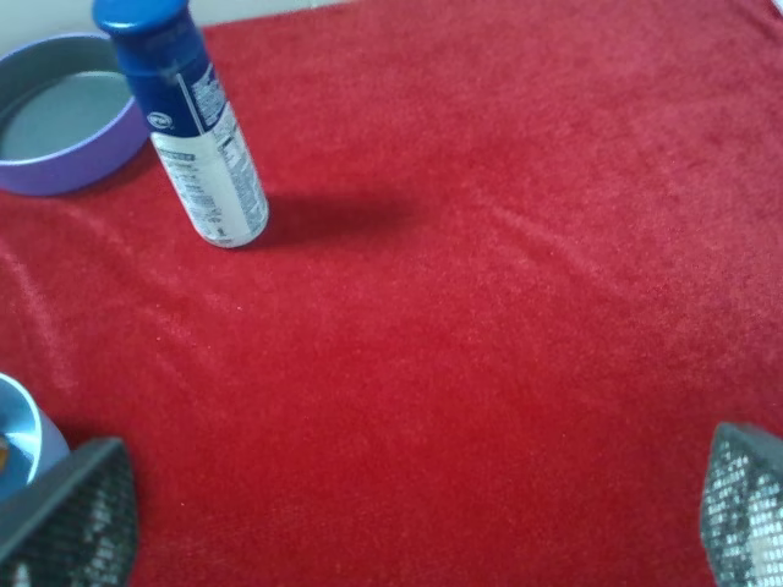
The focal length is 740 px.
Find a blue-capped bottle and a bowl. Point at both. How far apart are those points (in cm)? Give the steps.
Blue-capped bottle: pixel (190, 124), depth: about 40.6 cm
Bowl: pixel (21, 427), depth: about 42.1 cm
Gap in the image plane: about 19.5 cm
Depth gap = 42.1 - 40.6 = 1.5 cm
Total distance = sqrt(gap in the image plane^2 + depth gap^2) = sqrt(19.5^2 + 1.5^2) = 19.6 cm
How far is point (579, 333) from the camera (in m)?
0.429
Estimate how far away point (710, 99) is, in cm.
52.6
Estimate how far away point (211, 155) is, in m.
0.426
